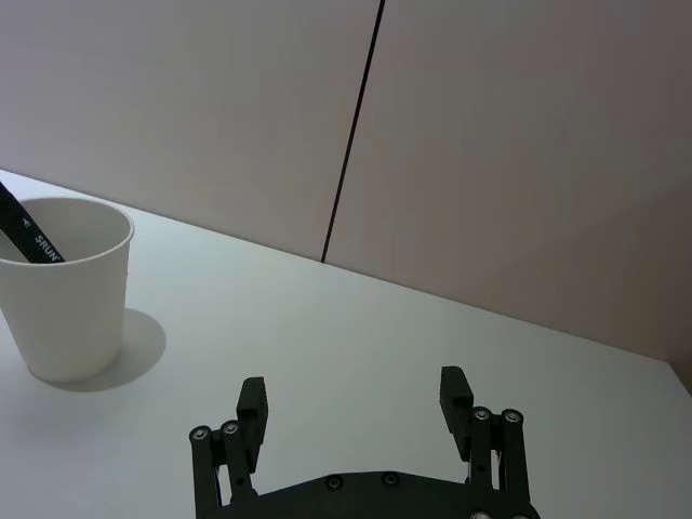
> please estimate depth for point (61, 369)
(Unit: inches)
~11.6 inches
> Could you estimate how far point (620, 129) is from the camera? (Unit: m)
~0.373 metres
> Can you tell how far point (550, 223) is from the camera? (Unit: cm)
~43.1 centimetres
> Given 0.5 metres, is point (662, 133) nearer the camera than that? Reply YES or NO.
YES
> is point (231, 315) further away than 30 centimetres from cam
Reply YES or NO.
YES
